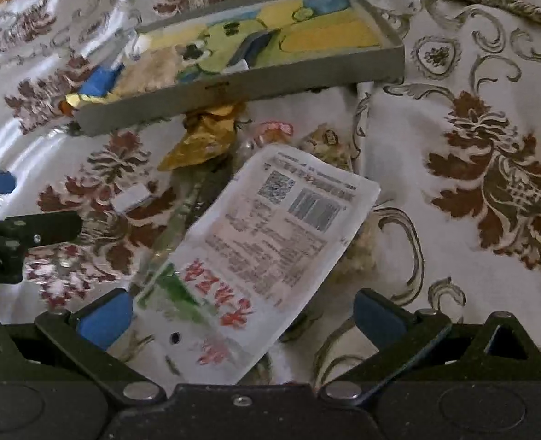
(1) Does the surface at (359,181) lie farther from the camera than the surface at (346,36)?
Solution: no
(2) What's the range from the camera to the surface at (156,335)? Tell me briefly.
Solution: I'd say 20.3 centimetres.
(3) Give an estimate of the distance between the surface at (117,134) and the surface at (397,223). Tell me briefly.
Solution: The distance is about 29.1 centimetres.
